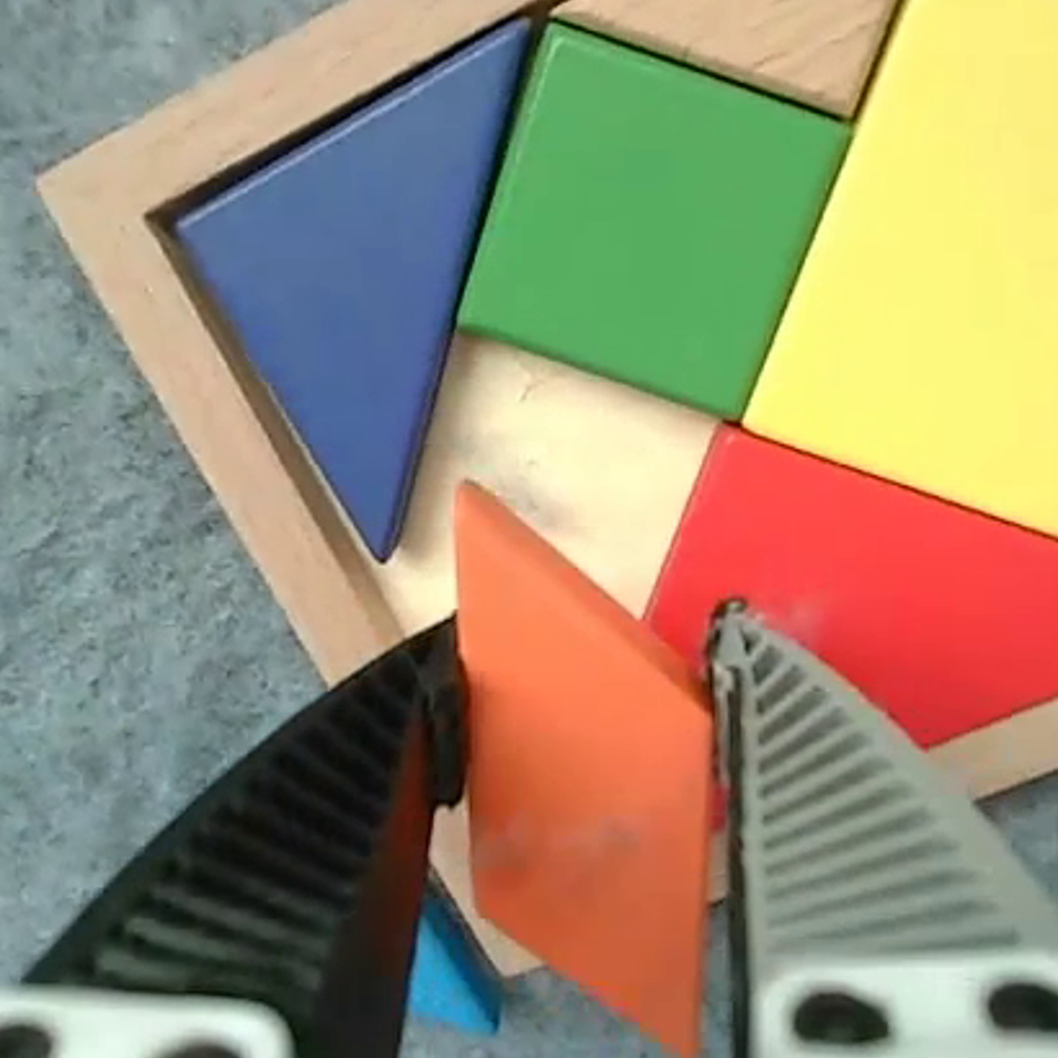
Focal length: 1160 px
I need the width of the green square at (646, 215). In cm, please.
It measures about 3.5 centimeters.
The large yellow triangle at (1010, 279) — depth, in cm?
It's 13.0 centimeters away.
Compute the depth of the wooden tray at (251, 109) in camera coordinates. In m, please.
I'd say 0.133 meters.
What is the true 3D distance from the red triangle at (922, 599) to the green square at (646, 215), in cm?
Around 5.7 centimeters.
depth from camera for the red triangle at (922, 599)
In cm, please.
Close to 14.1 centimeters.
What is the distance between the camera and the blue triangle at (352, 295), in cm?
The camera is 13.8 centimeters from the blue triangle at (352, 295).
